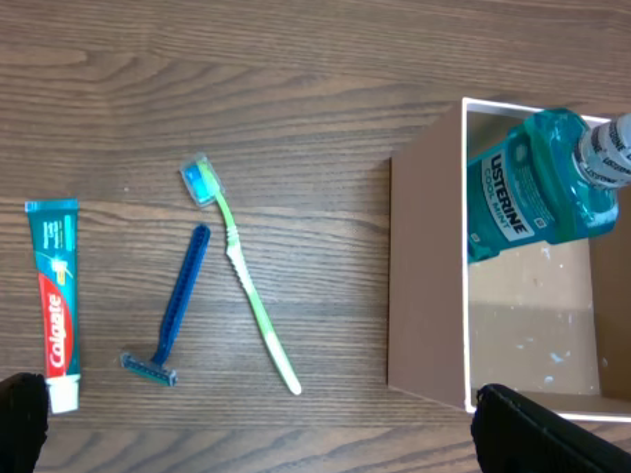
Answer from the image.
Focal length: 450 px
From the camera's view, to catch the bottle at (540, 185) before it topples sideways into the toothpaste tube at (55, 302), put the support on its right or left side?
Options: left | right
left
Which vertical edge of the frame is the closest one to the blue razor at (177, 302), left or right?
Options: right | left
left
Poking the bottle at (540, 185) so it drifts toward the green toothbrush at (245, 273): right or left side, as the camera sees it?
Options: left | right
right
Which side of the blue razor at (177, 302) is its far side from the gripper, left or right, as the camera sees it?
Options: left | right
left
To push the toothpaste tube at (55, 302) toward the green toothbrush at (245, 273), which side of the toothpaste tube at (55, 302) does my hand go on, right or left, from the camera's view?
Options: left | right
left
